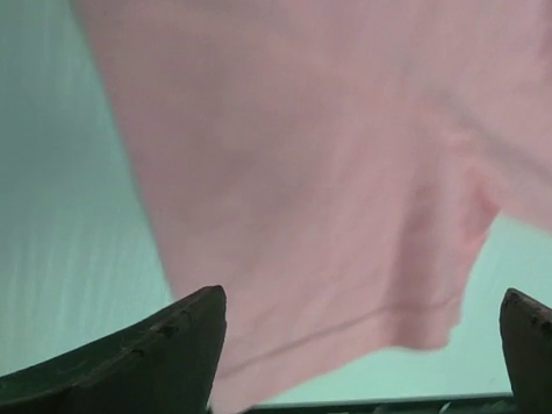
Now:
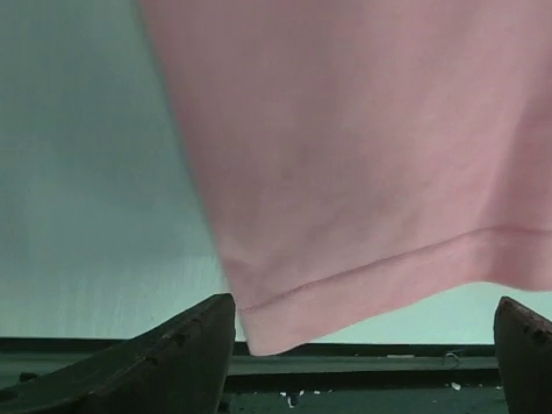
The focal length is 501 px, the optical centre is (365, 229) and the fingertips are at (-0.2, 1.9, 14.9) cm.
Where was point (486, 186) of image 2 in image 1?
[384, 276]
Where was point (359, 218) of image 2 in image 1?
[290, 306]
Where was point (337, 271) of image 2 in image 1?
[277, 346]
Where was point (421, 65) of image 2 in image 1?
[326, 197]
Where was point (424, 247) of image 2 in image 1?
[342, 323]
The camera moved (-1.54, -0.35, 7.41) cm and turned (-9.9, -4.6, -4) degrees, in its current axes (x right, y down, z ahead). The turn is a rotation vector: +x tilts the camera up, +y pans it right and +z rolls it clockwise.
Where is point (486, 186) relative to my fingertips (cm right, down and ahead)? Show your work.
Same point in image 1: (384, 276)
Lens distortion: small
With the camera's turn undone = (384, 276) rotated by (9.9, 4.6, 4) degrees = (424, 192)
Disparity in x = 424 - 486 = -62 px
Pixels from centre = 424 - 365 = 59 px
Depth = (focal length * move right - pixels from centre * move ahead) / disparity = (501 * (-1.54) - 59 * 7.41) / (-62) = (-771.54 - 437.19) / (-62) = -1208.73 / (-62) = 19.5 cm
Right of the camera = (x - centre x) * depth / focal length = (486 - 365) * 19.5 / 501 = 4.7 cm
Down from the camera = (y - centre y) * depth / focal length = (186 - 229) * 19.5 / 501 = -1.7 cm
Offset = (right, down, depth) - fingertips = (4.7, -1.7, 19.5) - (-0.2, 1.9, 14.9) = (4.9, -3.6, 4.6) cm
If I closed now, would that point be between the fingertips? no
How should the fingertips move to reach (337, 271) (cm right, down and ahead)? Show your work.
Same point in image 1: (277, 346)
Lens distortion: small
With the camera's turn undone = (277, 346) rotated by (9.9, 4.6, 4) degrees = (315, 252)
Disparity in x = 315 - 337 = -22 px
Pixels from centre = 315 - 365 = -50 px
Depth = (focal length * move right - pixels from centre * move ahead) / disparity = (501 * (-1.54) - (-50) * 7.41) / (-22) = (-771.54 - (-370.5)) / (-22) = -401.04 / (-22) = 18.2 cm
Right of the camera = (x - centre x) * depth / focal length = (337 - 365) * 18.2 / 501 = -1.0 cm
Down from the camera = (y - centre y) * depth / focal length = (271 - 229) * 18.2 / 501 = 1.5 cm
Offset = (right, down, depth) - fingertips = (-1.0, 1.5, 18.2) - (-0.2, 1.9, 14.9) = (-0.8, -0.4, 3.3) cm
If I closed now, would that point be between the fingertips? no
